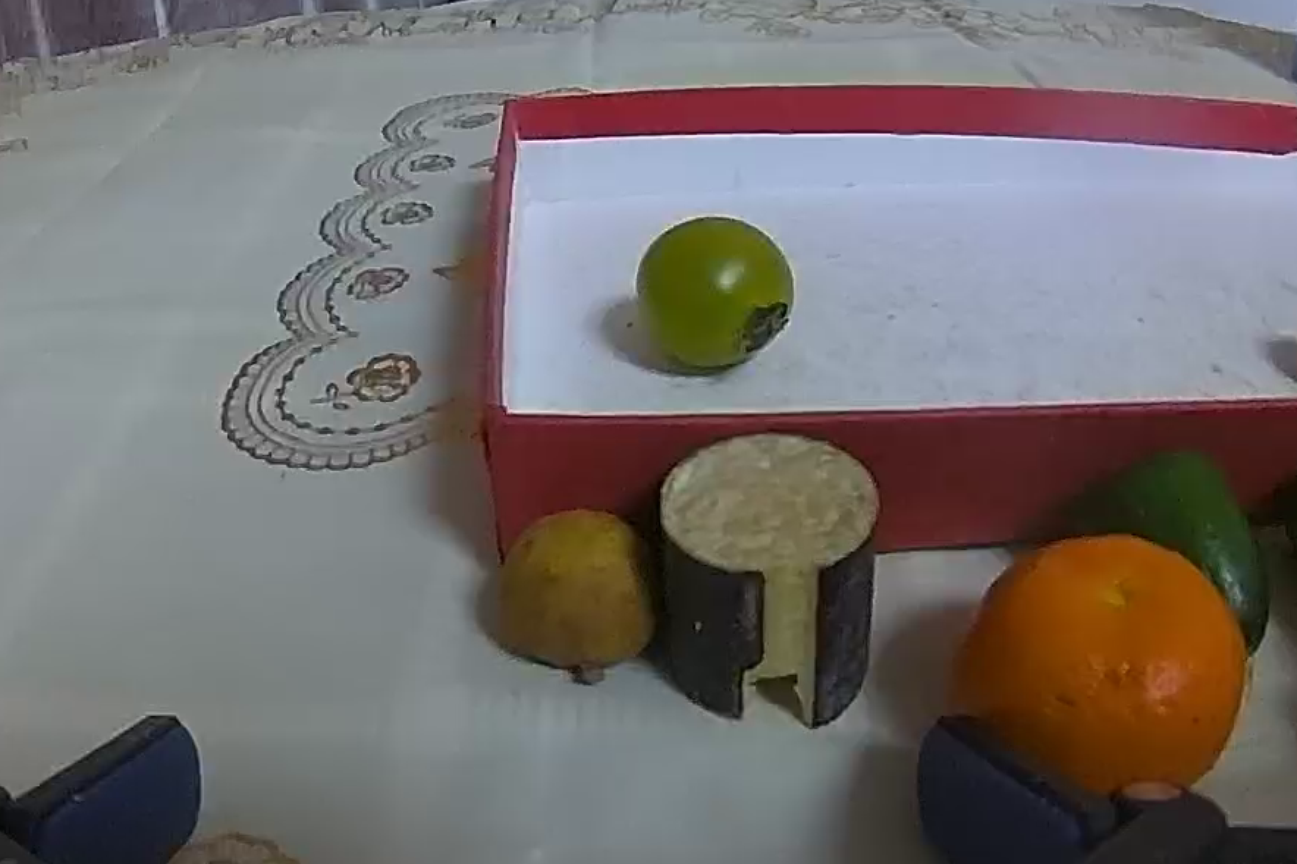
Input: The green lime @ (718, 288): how wide?
[A] 162 millimeters [B] 348 millimeters [C] 76 millimeters [D] 35 millimeters
Output: D
Input: What's the small yellow fruit @ (578, 586)'s width? Roughly is fine.
Output: 26 millimeters.
Input: Could you estimate how far the bigger orange @ (1101, 659) is from the camera?
[A] 1228 millimeters [B] 593 millimeters [C] 287 millimeters [D] 138 millimeters
Output: D
